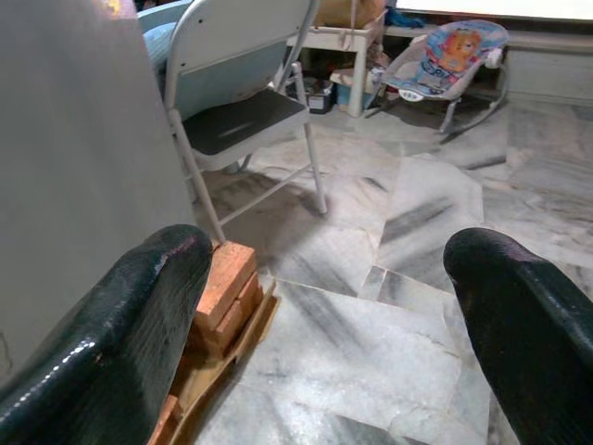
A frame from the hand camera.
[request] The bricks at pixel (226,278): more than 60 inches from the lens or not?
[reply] Nope
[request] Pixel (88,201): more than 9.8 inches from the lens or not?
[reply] Yep
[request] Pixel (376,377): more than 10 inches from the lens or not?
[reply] Yep
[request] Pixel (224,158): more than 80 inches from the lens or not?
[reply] Nope
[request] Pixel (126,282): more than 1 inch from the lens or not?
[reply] Yep
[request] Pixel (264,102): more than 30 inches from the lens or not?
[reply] Yep
